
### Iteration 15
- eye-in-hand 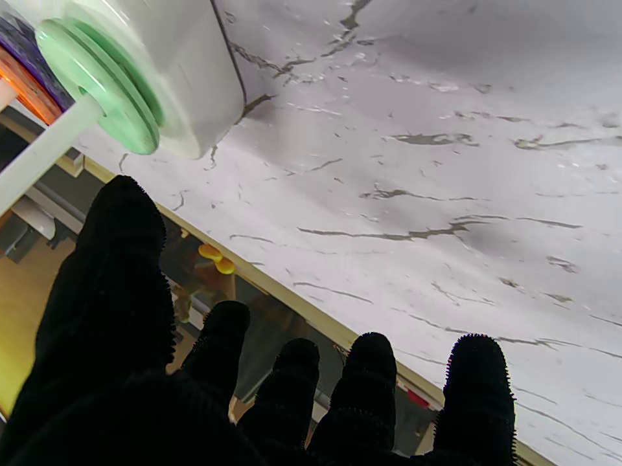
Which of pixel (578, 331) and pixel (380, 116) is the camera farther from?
Pixel (578, 331).
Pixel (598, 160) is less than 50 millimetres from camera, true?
No.
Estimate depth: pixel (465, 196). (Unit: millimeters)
134 millimetres.

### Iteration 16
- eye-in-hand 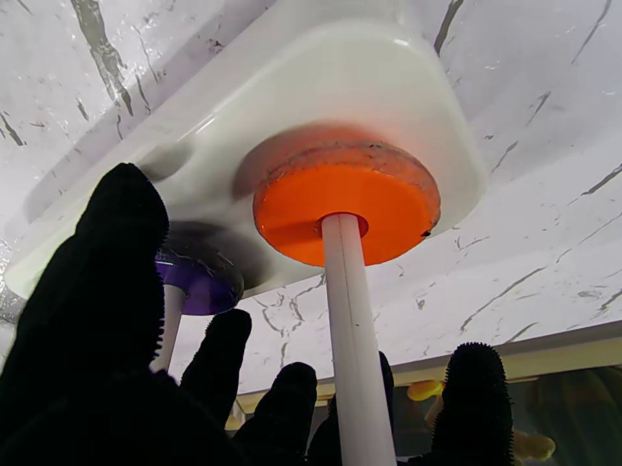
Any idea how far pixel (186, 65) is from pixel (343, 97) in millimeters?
60 millimetres.
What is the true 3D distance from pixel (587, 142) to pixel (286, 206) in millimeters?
121 millimetres.
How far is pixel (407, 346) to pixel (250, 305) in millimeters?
157 millimetres.
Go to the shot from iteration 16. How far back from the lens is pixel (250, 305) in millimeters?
263 millimetres.
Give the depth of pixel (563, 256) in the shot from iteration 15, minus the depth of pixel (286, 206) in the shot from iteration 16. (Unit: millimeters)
34 millimetres.

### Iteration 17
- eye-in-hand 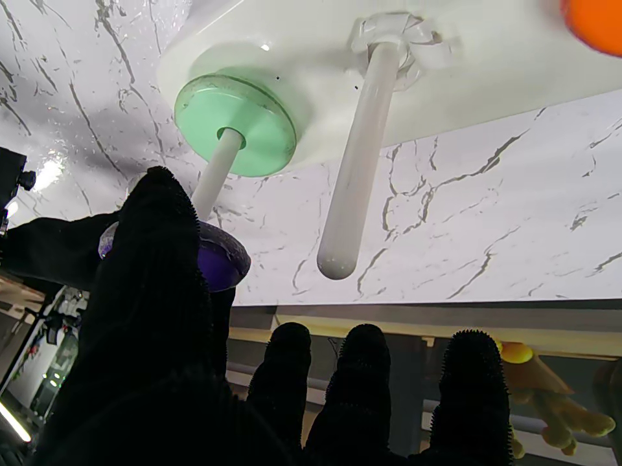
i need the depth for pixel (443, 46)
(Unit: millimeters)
124 millimetres.
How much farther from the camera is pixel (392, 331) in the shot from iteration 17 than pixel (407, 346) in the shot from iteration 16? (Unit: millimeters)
325 millimetres.
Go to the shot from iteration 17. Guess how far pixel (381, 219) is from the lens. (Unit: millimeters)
292 millimetres.

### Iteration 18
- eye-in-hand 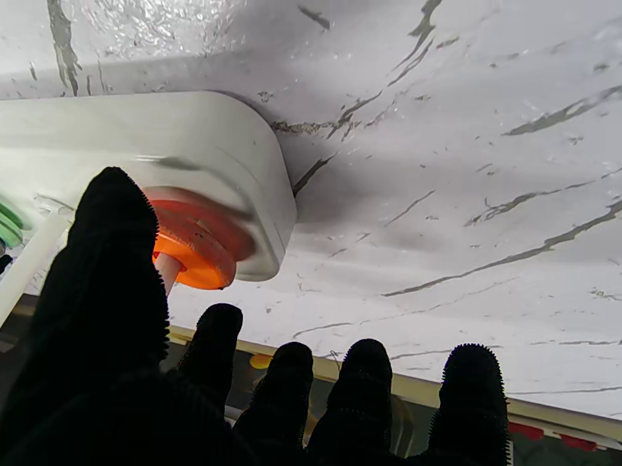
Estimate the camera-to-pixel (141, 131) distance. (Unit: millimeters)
112 millimetres.
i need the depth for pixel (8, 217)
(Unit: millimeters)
165 millimetres.
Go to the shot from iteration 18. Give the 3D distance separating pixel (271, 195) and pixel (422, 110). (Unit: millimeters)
55 millimetres.

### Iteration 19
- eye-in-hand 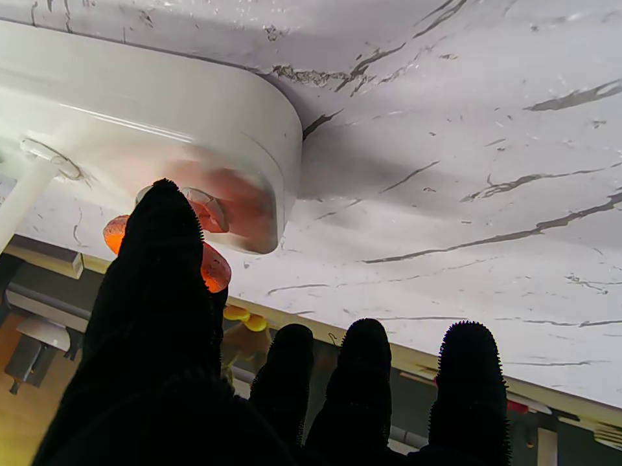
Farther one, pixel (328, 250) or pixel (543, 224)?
Pixel (328, 250).

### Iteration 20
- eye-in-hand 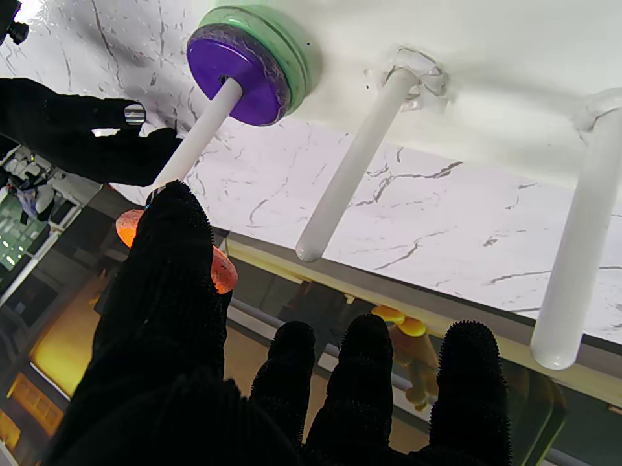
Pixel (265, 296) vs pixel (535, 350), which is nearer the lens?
Pixel (535, 350).
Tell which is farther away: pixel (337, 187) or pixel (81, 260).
Pixel (81, 260).
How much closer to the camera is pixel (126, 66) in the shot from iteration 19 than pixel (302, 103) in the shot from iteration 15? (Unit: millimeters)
31 millimetres.
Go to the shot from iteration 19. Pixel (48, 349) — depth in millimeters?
687 millimetres.
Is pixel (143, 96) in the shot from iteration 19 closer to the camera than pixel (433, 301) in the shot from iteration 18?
Yes.
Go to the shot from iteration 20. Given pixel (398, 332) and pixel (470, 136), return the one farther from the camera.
Pixel (398, 332).
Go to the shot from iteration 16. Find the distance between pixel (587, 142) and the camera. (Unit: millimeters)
145 millimetres.
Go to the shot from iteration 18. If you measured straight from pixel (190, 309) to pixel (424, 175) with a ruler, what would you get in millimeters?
328 millimetres.
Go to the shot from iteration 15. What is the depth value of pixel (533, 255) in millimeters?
139 millimetres.
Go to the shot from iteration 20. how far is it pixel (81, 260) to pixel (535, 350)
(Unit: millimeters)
1263 millimetres.
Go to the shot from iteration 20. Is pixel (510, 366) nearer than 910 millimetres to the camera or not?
Yes.
